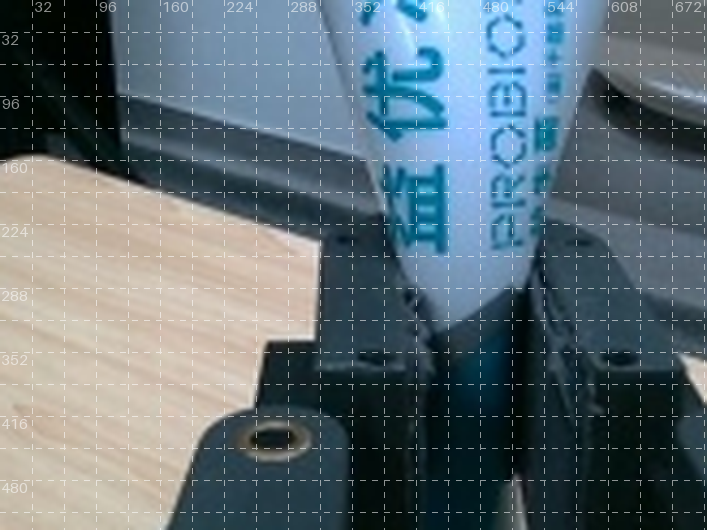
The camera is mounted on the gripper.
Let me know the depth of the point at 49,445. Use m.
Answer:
0.415 m
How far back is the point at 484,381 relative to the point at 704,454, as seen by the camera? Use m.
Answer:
0.024 m
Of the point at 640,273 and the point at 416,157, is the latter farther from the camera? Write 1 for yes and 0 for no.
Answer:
0
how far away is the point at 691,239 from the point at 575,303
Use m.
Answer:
1.607 m
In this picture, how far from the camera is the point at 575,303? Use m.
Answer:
0.087 m
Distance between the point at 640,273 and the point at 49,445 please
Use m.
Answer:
1.254 m
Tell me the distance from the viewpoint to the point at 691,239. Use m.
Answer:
1.592 m
